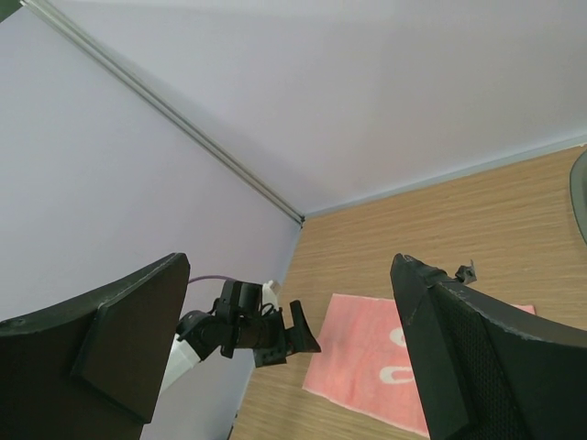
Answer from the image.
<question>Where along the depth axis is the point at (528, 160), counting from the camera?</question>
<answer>~740 millimeters.</answer>
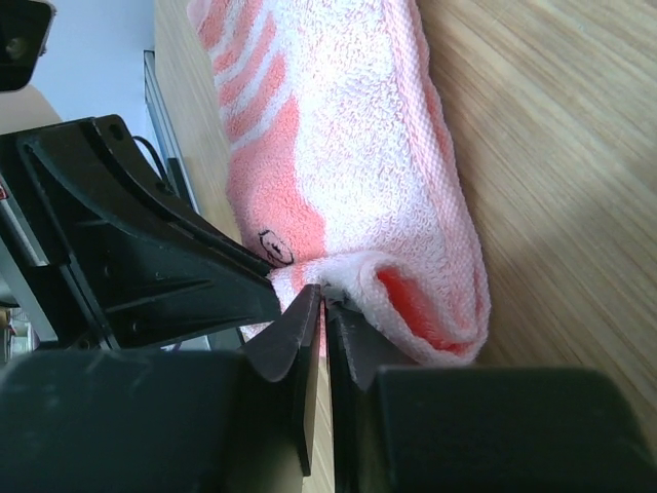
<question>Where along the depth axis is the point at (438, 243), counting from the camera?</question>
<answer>~112 millimeters.</answer>
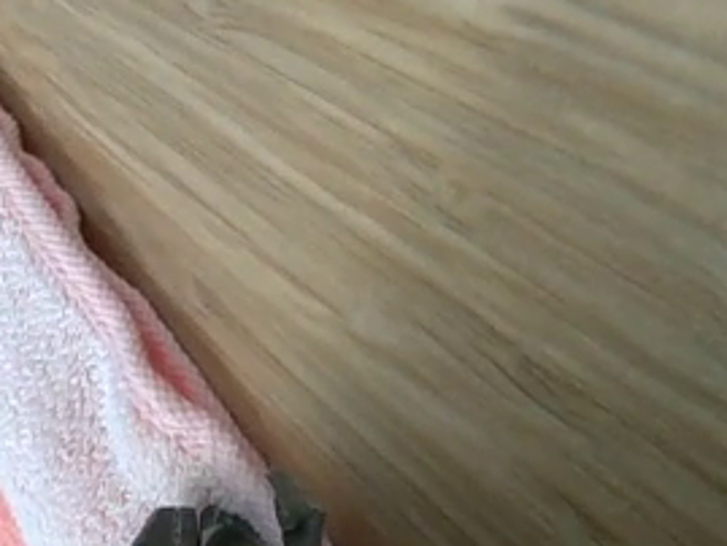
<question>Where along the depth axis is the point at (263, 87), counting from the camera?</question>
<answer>~119 millimeters.</answer>
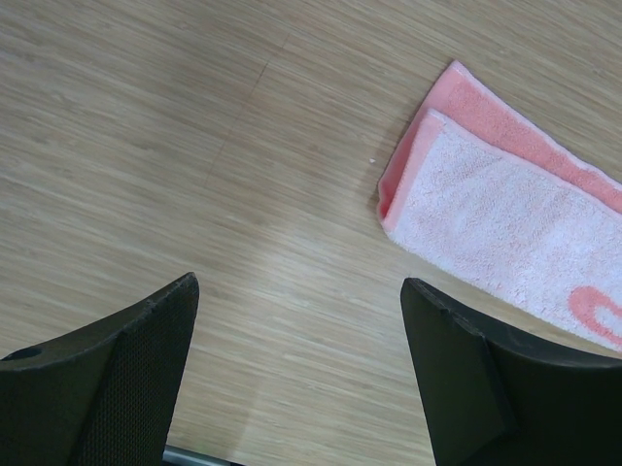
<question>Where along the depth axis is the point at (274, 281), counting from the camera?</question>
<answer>~312 millimeters.</answer>
